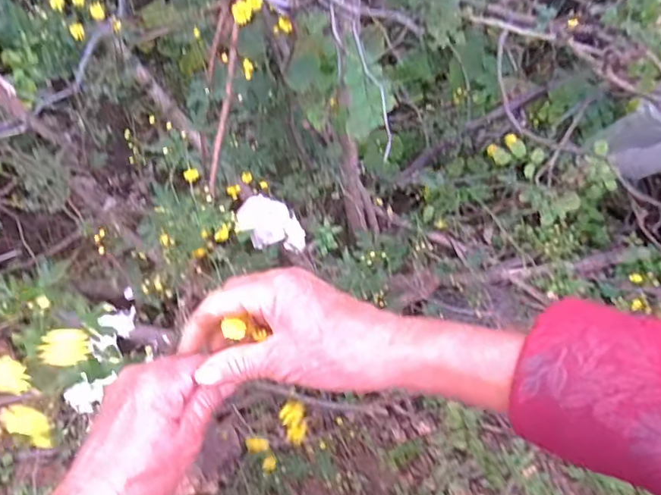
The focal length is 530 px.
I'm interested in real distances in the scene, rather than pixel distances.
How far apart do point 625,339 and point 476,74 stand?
77.1 centimetres

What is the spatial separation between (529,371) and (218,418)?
1.372 ft

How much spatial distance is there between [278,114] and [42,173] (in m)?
0.292

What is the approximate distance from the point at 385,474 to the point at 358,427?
58 millimetres

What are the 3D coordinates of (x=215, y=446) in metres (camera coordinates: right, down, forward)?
(-0.126, 0.214, 0.573)

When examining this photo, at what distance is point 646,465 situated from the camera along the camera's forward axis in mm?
257

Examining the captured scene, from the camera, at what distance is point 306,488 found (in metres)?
0.600

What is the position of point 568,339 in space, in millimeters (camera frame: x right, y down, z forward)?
(111, 43, 271)

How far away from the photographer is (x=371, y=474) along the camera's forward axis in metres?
0.626

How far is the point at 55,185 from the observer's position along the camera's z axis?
1.732 ft

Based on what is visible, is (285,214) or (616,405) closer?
(616,405)

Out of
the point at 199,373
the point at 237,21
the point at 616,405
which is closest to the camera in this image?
the point at 616,405

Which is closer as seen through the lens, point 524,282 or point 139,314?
point 139,314

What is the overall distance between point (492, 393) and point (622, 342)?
6.3cm

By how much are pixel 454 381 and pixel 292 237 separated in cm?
41.2

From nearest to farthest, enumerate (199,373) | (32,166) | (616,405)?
1. (616,405)
2. (199,373)
3. (32,166)

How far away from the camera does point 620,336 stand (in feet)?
0.874

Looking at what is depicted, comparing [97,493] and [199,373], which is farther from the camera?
[199,373]

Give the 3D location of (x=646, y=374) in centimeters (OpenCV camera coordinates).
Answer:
(13.7, 5.5, 25.4)

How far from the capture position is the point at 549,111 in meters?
0.830

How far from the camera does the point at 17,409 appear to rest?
587 mm

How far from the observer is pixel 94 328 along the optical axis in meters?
0.627

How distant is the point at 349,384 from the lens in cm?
29.4
